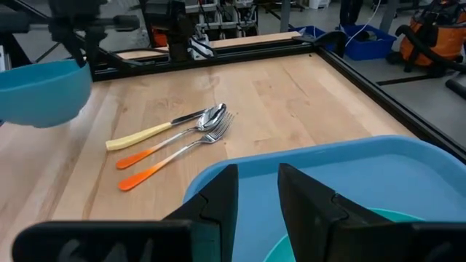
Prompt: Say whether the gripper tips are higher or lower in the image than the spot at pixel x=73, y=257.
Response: higher

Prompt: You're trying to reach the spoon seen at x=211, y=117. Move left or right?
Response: left

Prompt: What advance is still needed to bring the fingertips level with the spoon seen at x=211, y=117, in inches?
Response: 11.3 inches

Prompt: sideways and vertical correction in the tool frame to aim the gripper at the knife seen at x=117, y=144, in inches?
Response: left by 7.7 inches and down by 3.7 inches

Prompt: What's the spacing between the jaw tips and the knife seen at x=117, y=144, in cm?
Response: 33.0 centimeters

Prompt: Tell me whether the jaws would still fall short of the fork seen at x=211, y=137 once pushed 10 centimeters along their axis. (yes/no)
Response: yes

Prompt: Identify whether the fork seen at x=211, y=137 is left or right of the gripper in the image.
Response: left

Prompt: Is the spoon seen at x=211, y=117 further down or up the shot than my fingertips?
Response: up

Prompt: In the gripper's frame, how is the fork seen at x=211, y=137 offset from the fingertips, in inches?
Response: left by 1.8 inches, down by 3.4 inches and forward by 10.1 inches

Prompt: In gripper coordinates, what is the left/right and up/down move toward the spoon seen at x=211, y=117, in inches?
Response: left by 1.9 inches and down by 2.5 inches

